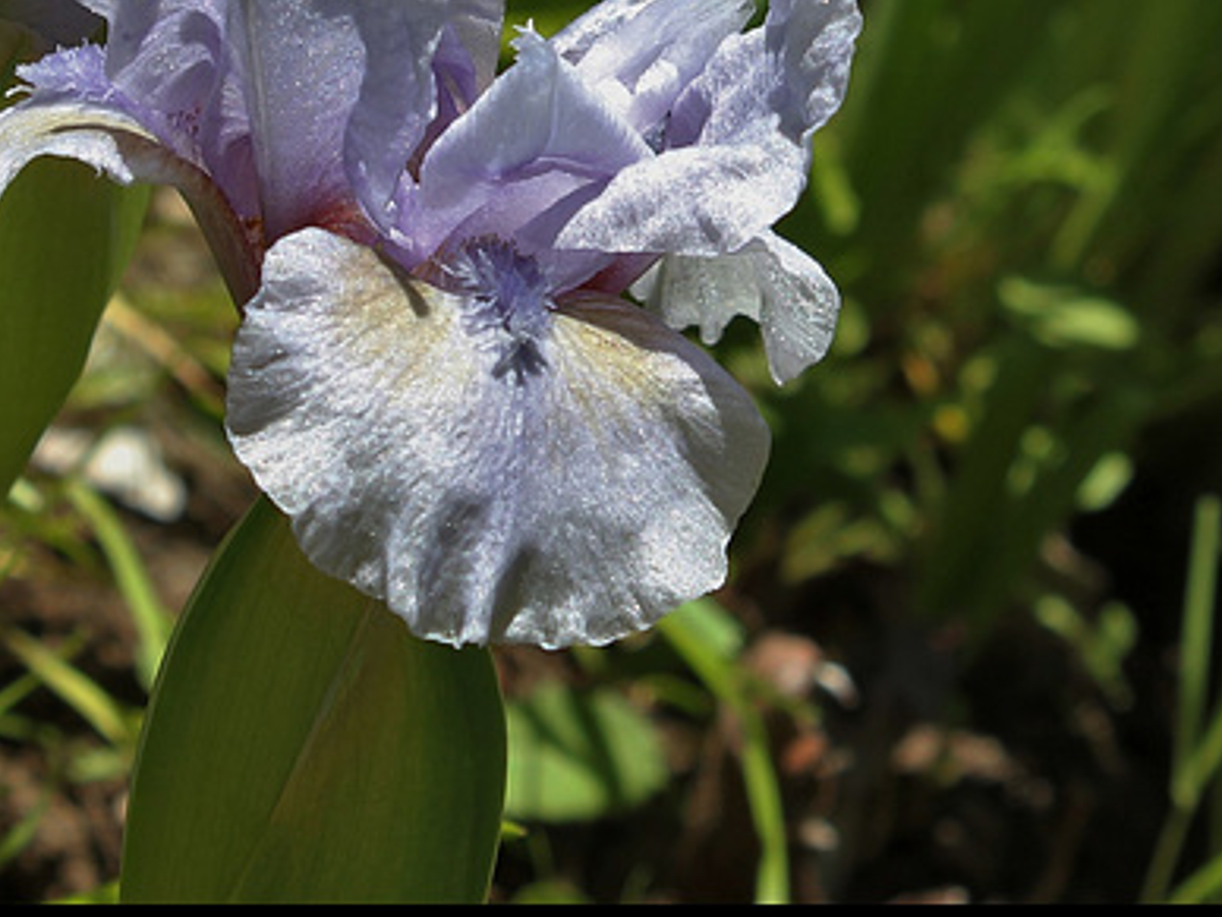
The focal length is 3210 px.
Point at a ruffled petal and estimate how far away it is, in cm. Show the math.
Location: (486, 445)
Edges: (234, 357), (732, 527)
Size in pixels = √((732 - 234)² + (527 - 357)²) = 526 px
Actual size ≈ 4.5 cm
Distance from the camera = focal length · actual size / size in pixels = 3210 · 4.5 / 526 = 27.5 cm
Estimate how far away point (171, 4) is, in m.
0.293
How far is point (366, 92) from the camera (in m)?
0.294
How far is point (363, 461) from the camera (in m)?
0.270
